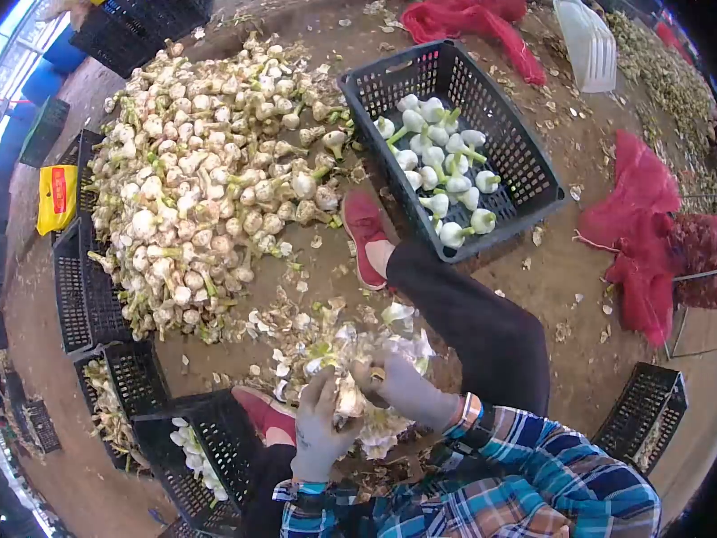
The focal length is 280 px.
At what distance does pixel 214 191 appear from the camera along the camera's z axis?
1.872 feet

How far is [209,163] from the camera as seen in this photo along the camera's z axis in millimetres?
559

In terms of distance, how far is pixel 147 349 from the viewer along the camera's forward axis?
2.374 feet

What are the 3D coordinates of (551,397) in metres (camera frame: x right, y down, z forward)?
(0.565, 0.361, 0.586)

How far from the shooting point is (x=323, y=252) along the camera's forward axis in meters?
0.684

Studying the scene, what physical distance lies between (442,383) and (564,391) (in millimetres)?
402

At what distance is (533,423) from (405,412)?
0.185 m

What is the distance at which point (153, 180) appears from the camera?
0.474 m

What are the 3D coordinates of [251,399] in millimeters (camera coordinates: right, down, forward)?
(-271, 336, 614)

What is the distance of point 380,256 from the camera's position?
569 millimetres

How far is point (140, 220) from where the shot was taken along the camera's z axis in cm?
44.8

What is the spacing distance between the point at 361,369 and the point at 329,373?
42 millimetres

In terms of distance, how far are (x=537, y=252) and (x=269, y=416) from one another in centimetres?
83.8

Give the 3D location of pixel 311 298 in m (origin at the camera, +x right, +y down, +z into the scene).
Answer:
(-0.119, 0.073, 0.689)

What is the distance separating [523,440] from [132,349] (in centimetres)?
105.5

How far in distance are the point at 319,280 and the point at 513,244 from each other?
516 mm

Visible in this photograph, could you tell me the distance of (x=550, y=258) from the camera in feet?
2.080

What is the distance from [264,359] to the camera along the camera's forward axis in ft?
2.306
